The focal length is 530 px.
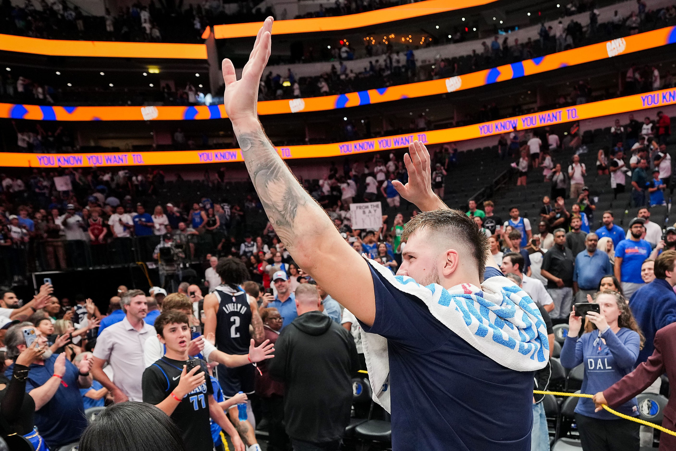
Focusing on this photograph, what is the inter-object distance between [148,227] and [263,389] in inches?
435

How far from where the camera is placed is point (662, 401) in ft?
13.8

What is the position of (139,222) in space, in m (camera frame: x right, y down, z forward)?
(-5.62, -0.09, 15.04)

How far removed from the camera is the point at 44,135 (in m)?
23.3

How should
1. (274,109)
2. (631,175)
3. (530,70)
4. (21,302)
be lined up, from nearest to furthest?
(21,302), (631,175), (530,70), (274,109)

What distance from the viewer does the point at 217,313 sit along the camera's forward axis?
544cm

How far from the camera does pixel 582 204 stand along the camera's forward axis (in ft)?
37.5

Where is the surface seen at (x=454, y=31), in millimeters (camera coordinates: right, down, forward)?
(6490, -10782, 29500)

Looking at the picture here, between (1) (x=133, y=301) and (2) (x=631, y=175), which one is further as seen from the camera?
(2) (x=631, y=175)

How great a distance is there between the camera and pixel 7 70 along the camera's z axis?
25125 millimetres

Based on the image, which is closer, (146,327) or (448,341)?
(448,341)

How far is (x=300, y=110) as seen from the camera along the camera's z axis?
26.2 meters

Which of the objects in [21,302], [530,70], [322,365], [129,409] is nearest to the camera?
[129,409]

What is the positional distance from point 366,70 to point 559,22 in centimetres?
929

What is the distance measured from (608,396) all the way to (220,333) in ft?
11.9

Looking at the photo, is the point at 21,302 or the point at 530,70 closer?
the point at 21,302

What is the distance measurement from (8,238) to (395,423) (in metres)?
13.8

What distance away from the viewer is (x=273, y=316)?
605 centimetres

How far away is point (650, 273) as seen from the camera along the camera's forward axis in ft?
20.8

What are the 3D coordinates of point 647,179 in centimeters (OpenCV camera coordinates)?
(712, -105, 1219)

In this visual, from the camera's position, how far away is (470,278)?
1.61 m

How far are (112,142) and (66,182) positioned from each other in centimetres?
1020

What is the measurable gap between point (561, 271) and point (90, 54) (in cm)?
2449
